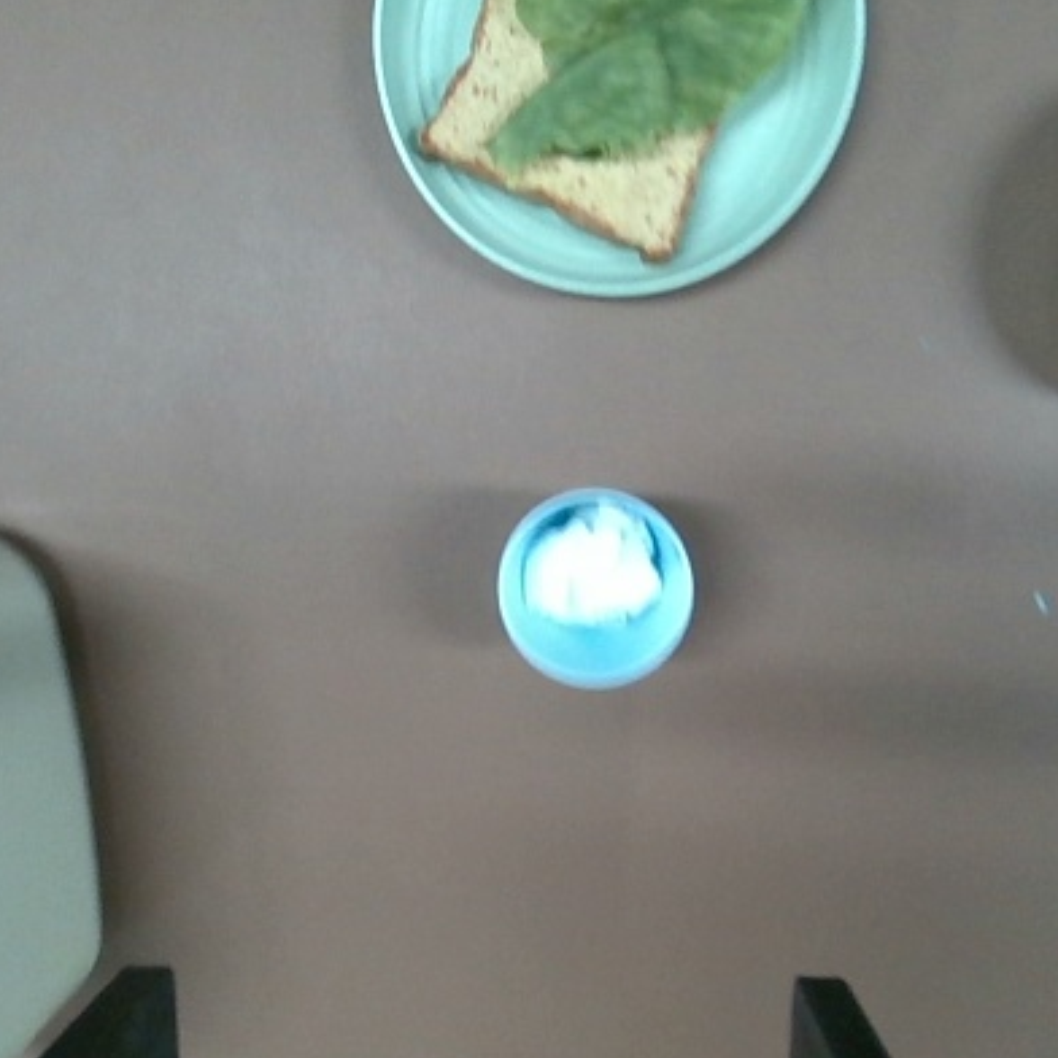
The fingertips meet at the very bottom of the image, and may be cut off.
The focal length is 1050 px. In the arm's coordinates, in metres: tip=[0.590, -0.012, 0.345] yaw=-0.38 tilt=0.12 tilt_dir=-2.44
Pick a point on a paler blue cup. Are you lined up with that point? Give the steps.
Paler blue cup: at (597, 587)
Spot straight below the gripper: (563, 654)
Offset right in the image ≈ 0.015 m
Offset up in the image ≈ 0.025 m
Image right, in the arm's axes = (cos(yaw), sin(yaw)) = (cos(-0.38), sin(-0.38)) = (0.929, -0.371)
Image up, in the arm's axes = (-sin(yaw), cos(yaw)) = (0.371, 0.929)
Move = offset right · image right + offset up · image up = 0.015 · (0.929, -0.371) + 0.025 · (0.371, 0.929) = (0.023, 0.018) m
Target = tip + move = (0.590, -0.012) + (0.023, 0.018) = (0.613, 0.006) m
Length of the move = √(0.023² + 0.018²) = 0.029 m
Lined up (within 0.02 m)? 0.029 ≥ 0.02, so no
